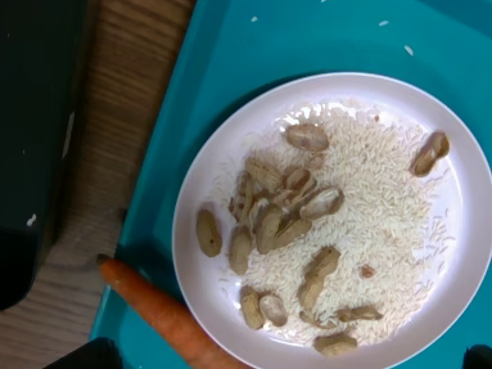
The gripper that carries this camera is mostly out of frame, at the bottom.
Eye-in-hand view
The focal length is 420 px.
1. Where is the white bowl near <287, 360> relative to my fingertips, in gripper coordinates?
Left: 3 mm / down: 127 mm / forward: 124 mm.
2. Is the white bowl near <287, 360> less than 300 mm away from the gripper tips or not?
Yes.
